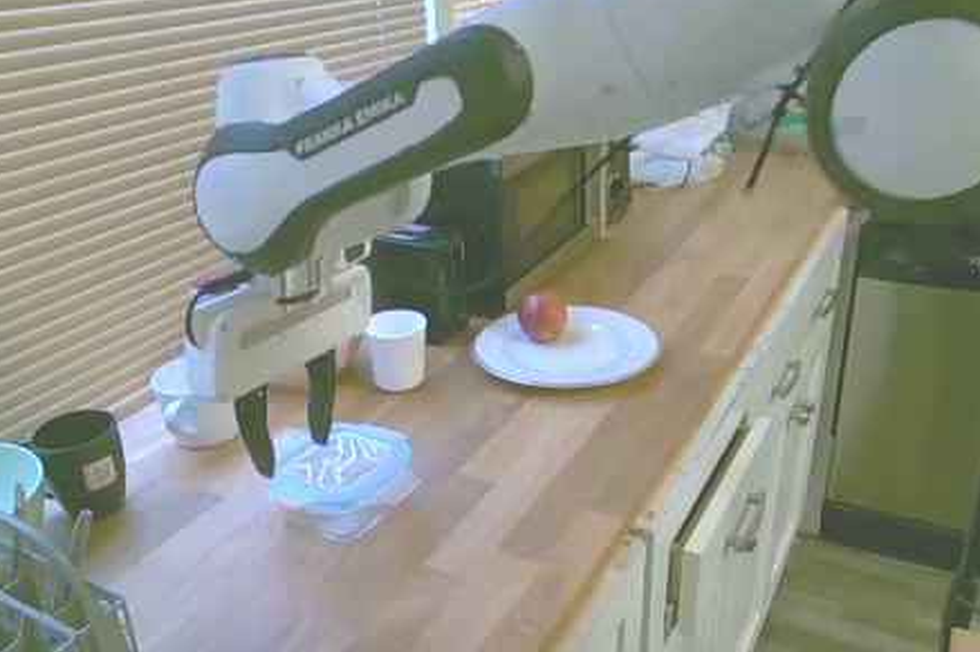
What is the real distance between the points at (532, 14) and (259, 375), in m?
0.385
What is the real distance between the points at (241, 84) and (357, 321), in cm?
25.0
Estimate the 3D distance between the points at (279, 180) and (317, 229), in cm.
4.0
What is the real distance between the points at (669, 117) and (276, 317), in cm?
37.6
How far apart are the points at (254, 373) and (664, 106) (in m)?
0.401
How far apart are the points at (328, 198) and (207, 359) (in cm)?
21.3
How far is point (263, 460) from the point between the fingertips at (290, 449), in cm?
3.8
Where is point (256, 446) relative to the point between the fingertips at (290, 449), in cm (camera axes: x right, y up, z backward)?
-2.3, 0.5, 3.8
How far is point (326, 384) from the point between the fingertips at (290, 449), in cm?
6.9
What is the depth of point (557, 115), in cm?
48.0
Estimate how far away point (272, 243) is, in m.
0.564
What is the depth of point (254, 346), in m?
0.720
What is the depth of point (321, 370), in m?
0.813
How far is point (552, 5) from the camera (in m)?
0.465
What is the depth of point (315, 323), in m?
0.776
